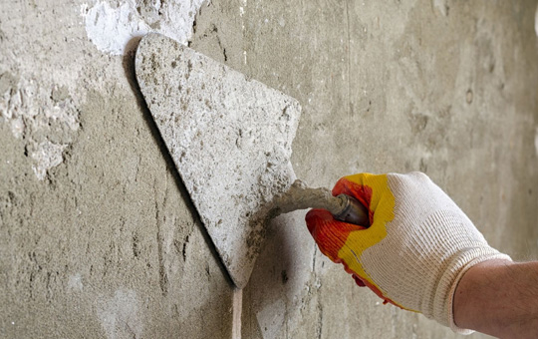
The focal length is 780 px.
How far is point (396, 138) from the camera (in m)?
0.90
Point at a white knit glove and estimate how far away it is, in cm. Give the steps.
Location: (403, 242)
Opposite edges: (312, 210), (463, 272)
Size in pixels = √((463 − 312)² + (272 − 210)²) = 163 px
Actual size ≈ 13.6 cm
Distance = focal length × actual size / size in pixels = 780 × 13.6 / 163 = 65.1 cm
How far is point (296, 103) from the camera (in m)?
0.72
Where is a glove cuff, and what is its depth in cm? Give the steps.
Location: (453, 282)
Opposite edges: (437, 321), (483, 246)
Size in pixels = √((483 − 437)² + (321 − 246)²) = 88 px
Actual size ≈ 7.0 cm
Distance = focal length × actual size / size in pixels = 780 × 7.0 / 88 = 62.0 cm
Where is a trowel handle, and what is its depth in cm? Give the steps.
Location: (353, 211)
Opposite edges: (337, 196), (369, 224)
Size in pixels = √((369 − 337)² + (224 − 196)²) = 43 px
Actual size ≈ 3.7 cm
Distance = focal length × actual size / size in pixels = 780 × 3.7 / 43 = 67.1 cm
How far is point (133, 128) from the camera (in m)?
0.59
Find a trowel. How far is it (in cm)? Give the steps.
Location: (230, 149)
Opposite edges: (150, 33), (274, 214)
Size in pixels = √((274 − 150)² + (214 − 33)²) = 219 px
Actual size ≈ 18.2 cm
Distance = focal length × actual size / size in pixels = 780 × 18.2 / 219 = 64.8 cm
